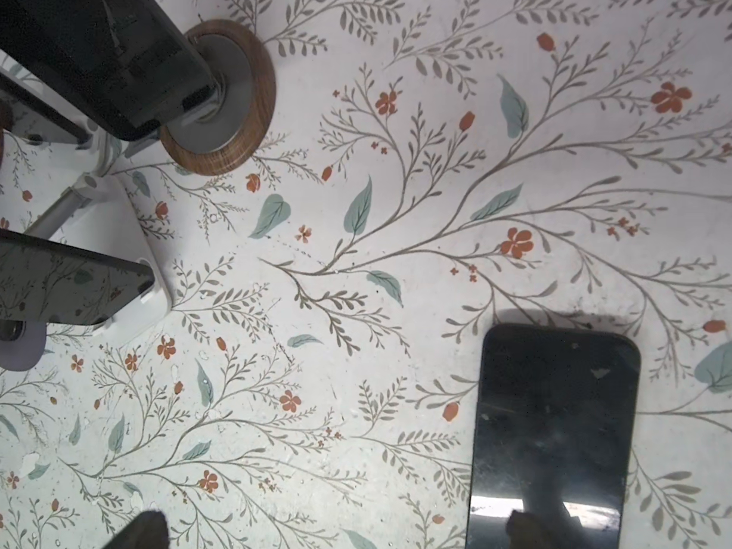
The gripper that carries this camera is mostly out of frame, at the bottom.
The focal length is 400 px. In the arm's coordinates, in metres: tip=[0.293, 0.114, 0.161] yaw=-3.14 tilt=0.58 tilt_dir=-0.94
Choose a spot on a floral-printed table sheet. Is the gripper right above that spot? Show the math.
Floral-printed table sheet: pixel (388, 331)
Going straight down, the gripper lands at: (424, 398)
Gap right in the image ≈ -0.021 m
Gap up in the image ≈ 0.036 m
Image right, in the arm's axes = (cos(yaw), sin(yaw)) = (cos(-3.14), sin(-3.14)) = (-1.000, -0.002)
Image up, in the arm's axes = (-sin(yaw), cos(yaw)) = (0.002, -1.000)
Move = gap right × image right + gap up × image up = -0.021 × (-1.000, -0.002) + 0.036 × (0.002, -1.000) = (0.021, -0.036) m
Goal = tip + move = (0.293, 0.114) + (0.021, -0.036) = (0.314, 0.078) m
Length of the move = √(0.021² + (-0.036)²) = 0.042 m
Lined up (within 0.02 m)? 0.042 ≥ 0.02, so no
